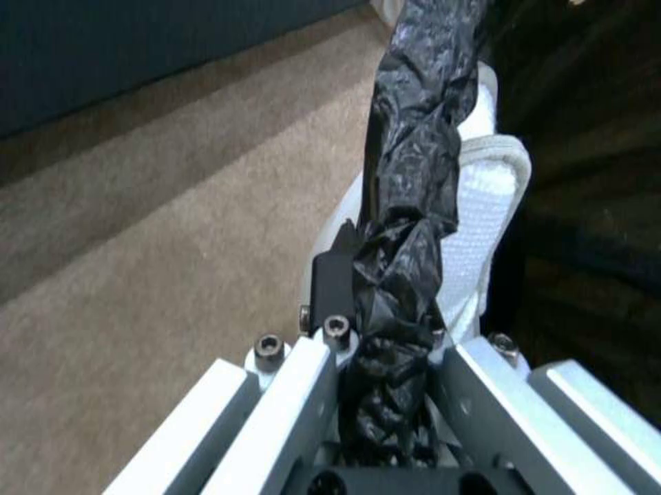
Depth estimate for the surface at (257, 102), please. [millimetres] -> 661 mm or so.
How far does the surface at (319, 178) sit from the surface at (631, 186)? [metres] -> approx 0.489 m
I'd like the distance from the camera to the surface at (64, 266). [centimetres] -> Roughly 42.1 cm.
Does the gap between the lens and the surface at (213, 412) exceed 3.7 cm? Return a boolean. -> true
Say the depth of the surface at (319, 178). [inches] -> Its depth is about 24.9 in.
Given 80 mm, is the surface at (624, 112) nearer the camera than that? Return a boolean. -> false
